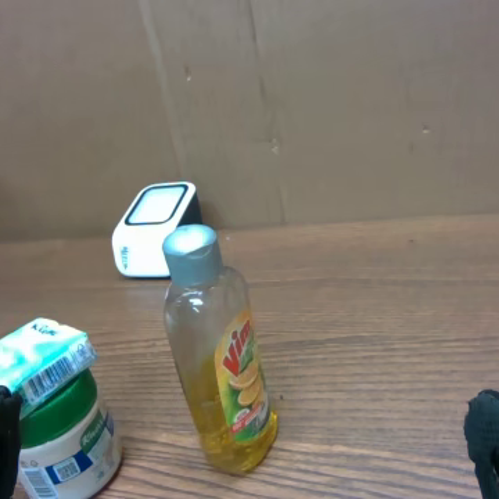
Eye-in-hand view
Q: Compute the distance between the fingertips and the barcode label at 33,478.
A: 25.2 cm
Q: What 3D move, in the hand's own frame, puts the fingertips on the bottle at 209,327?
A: 2.6 cm to the left / 7.6 cm down / 14.0 cm forward
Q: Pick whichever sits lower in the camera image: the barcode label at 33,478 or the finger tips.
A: the barcode label at 33,478
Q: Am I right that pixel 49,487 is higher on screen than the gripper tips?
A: no
